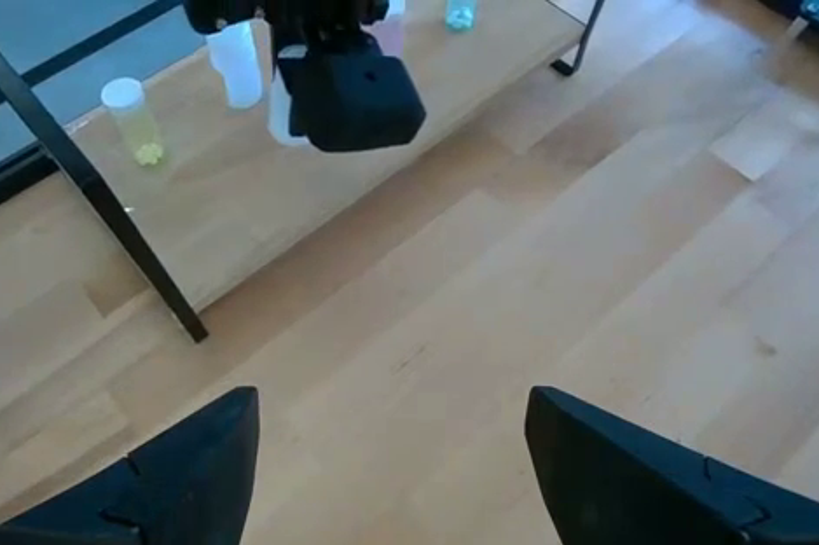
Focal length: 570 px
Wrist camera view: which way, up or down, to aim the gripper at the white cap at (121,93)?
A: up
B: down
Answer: A
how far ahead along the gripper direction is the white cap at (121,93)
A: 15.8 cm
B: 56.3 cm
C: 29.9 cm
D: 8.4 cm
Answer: C
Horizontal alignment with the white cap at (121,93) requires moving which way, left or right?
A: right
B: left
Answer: B
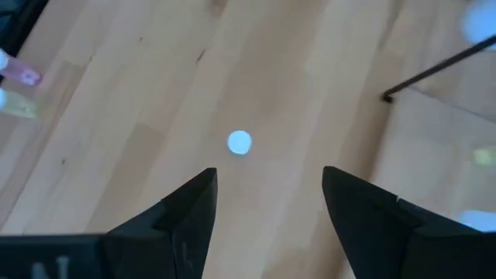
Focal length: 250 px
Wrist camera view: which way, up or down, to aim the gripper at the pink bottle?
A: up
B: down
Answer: A
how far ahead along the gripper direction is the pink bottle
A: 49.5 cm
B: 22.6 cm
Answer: B
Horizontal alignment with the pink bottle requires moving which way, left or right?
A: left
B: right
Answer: A
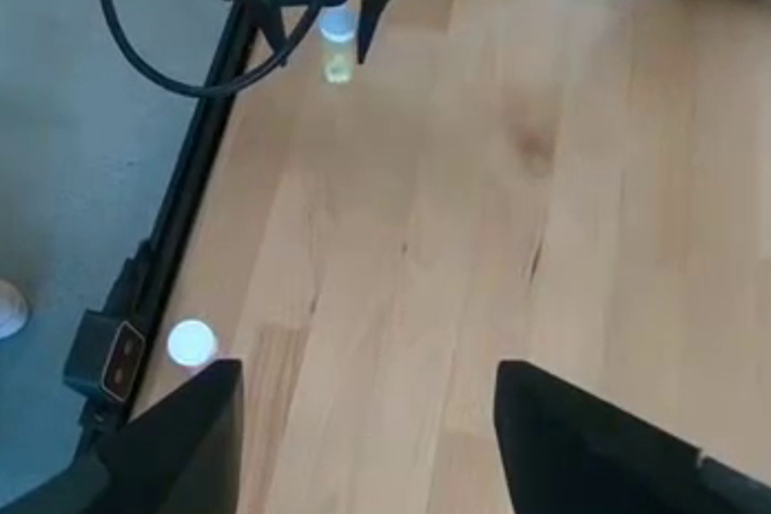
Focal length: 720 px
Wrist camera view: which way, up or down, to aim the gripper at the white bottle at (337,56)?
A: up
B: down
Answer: A
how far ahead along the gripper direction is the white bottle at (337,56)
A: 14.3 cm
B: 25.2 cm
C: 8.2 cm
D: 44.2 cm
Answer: D
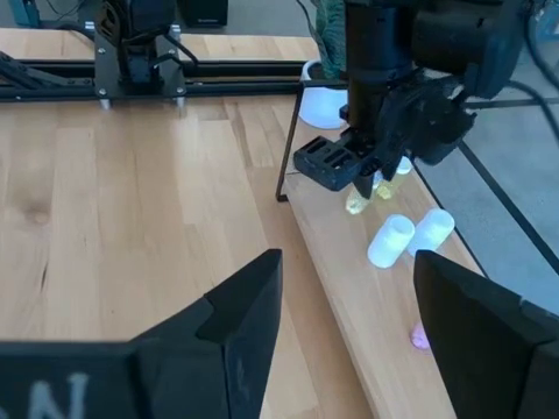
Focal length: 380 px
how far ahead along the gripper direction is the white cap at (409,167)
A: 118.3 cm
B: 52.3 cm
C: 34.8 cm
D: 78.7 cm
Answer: C
